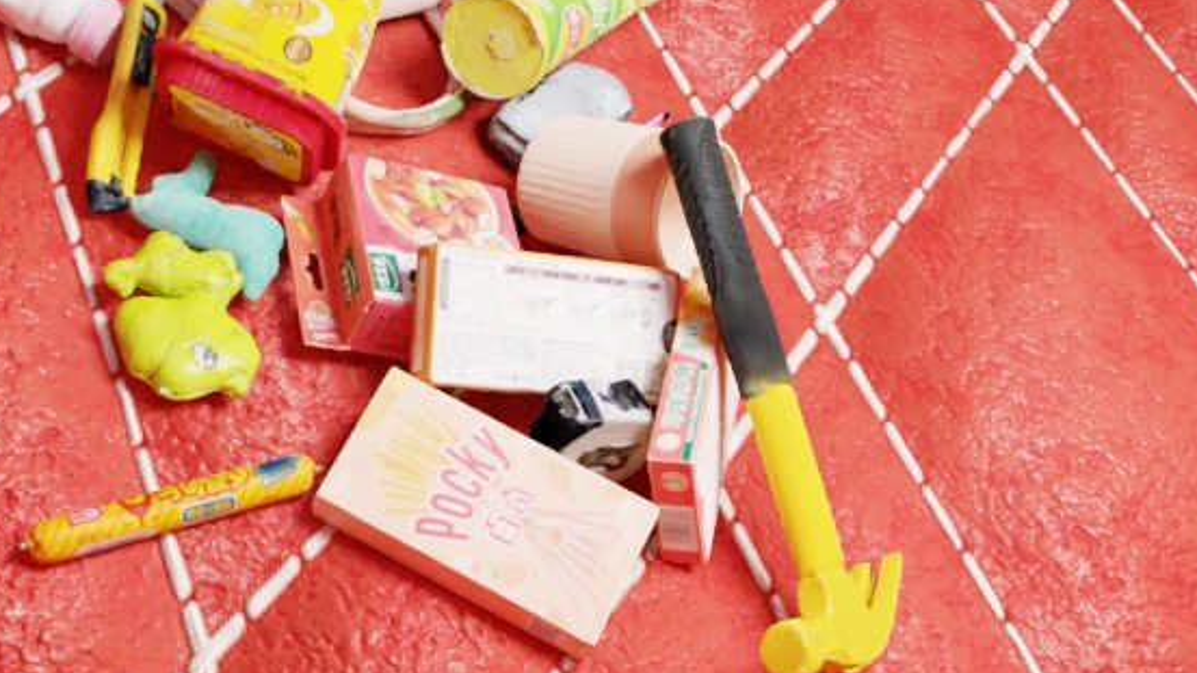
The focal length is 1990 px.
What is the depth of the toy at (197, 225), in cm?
110.8
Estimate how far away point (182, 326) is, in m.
1.03
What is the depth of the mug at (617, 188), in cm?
116.1
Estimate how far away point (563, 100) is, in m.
1.24
